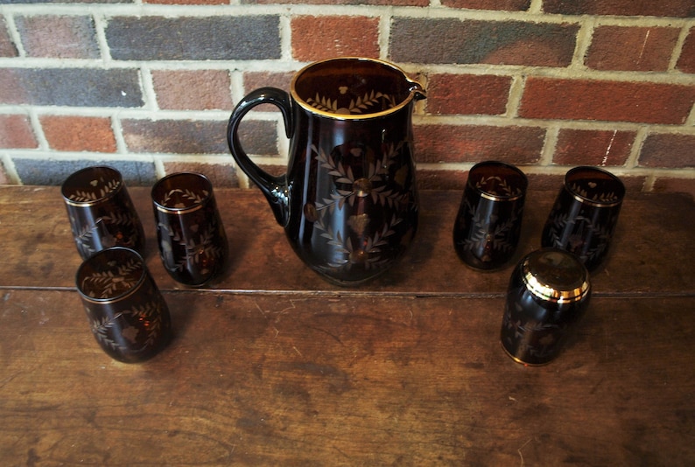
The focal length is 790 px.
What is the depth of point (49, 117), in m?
0.906
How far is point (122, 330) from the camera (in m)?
0.689
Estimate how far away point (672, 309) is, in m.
0.768
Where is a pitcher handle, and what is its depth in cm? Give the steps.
Location: (242, 159)
Edge pixels: (256, 89), (277, 222)
Size in the image = √((277 - 256)² + (222 - 89)²) = 135 px
Real size ≈ 12.7 cm
Distance = focal length × real size / size in the image = 790 × 12.7 / 135 = 74.3 cm
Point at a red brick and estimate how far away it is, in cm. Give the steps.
Location: (477, 142)
Edge pixels: (416, 142), (542, 144)
Size in the image = √((542 - 416)² + (144 - 142)²) = 126 px
Real size ≈ 14.4 cm
Distance = focal length × real size / size in the image = 790 × 14.4 / 126 = 90.3 cm
